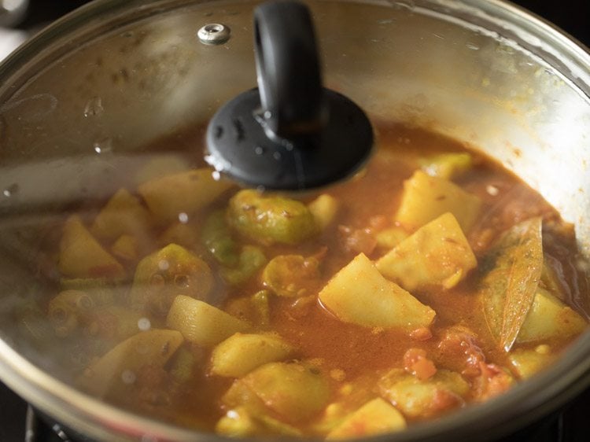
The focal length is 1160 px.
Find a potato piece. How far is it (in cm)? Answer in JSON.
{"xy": [373, 299], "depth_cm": 45.9}
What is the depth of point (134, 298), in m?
0.451
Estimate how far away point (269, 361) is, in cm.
43.9
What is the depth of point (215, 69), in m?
0.499
